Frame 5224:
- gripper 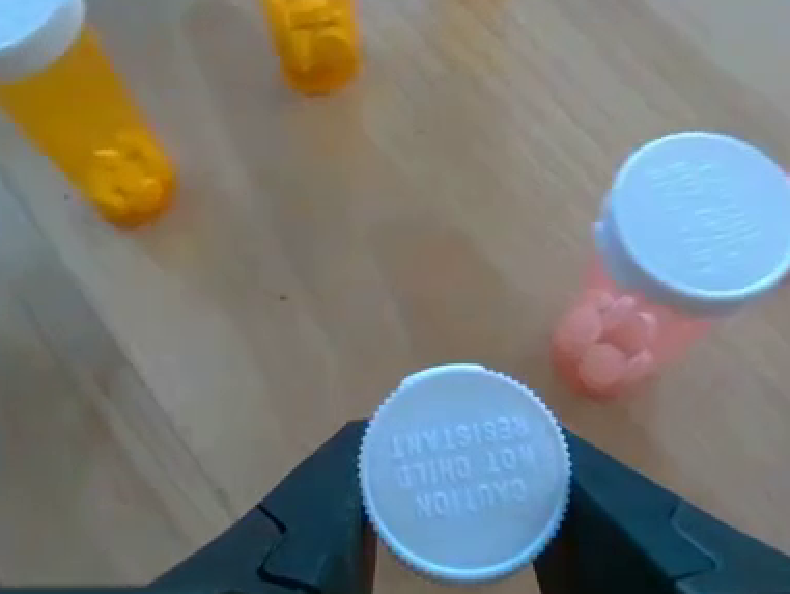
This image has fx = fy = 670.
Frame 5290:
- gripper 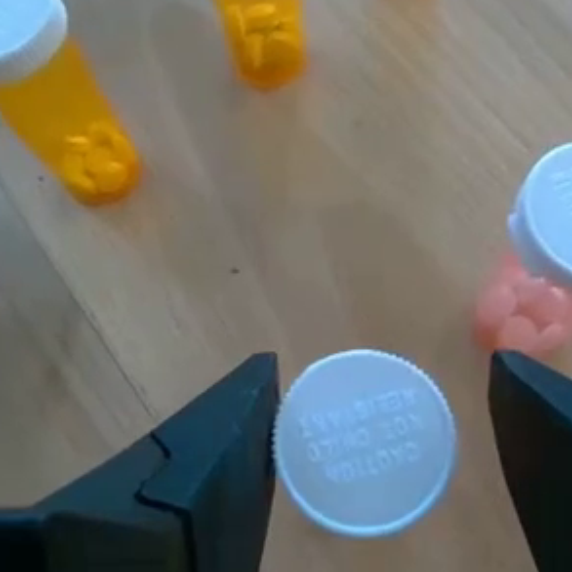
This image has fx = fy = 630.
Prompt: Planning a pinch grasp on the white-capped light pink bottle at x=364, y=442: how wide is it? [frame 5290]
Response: Around 0.025 metres

